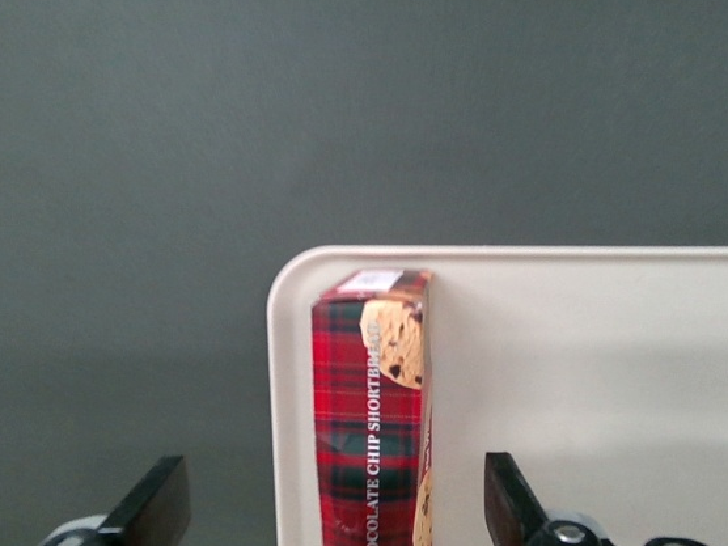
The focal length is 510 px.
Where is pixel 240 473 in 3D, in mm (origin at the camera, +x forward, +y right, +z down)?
(260, -64, 104)

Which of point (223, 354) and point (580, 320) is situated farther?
point (223, 354)

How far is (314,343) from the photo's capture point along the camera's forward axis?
0.498ft

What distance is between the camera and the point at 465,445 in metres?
0.239

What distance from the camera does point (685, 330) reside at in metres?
0.223

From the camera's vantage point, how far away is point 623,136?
21.9cm

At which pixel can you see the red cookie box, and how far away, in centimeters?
(372, 431), 14.7 centimeters

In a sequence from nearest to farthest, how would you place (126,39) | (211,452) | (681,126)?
(681,126)
(126,39)
(211,452)

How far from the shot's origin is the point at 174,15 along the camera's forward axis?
0.766 ft

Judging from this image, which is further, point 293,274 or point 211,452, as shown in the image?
point 211,452

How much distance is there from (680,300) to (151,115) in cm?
25.5

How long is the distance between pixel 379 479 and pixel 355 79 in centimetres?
16.8

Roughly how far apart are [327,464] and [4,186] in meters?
0.219

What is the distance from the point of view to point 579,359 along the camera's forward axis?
0.230 meters

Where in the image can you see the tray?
[602,367]

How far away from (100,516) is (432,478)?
0.596 ft

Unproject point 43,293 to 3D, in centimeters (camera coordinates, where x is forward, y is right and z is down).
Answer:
(25.8, -16.3, 1.1)

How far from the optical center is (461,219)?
0.230 metres

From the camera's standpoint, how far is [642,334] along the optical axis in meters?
0.226
